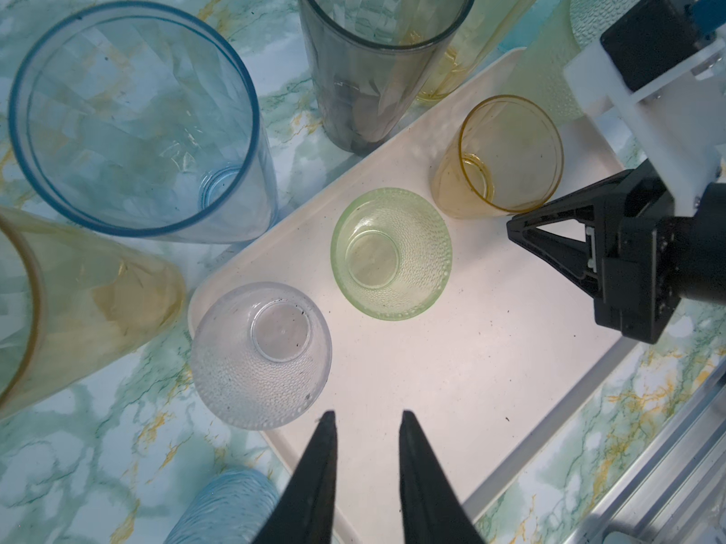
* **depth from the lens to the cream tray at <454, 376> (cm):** 26.4
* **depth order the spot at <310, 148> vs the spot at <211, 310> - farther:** spot at <310, 148>
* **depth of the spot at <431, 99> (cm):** 26.6
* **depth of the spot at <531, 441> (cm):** 26.8
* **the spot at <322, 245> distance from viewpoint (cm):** 25.2
